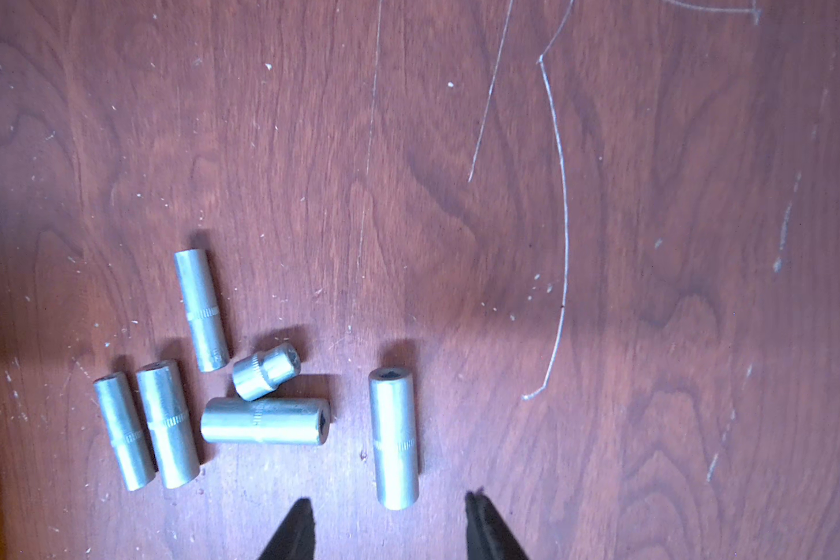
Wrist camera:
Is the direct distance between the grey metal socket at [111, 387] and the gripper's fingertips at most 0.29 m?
Yes.

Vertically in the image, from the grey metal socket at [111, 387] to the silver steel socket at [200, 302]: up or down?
Up.

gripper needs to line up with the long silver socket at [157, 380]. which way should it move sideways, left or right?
Left.

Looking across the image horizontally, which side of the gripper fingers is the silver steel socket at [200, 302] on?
Left.

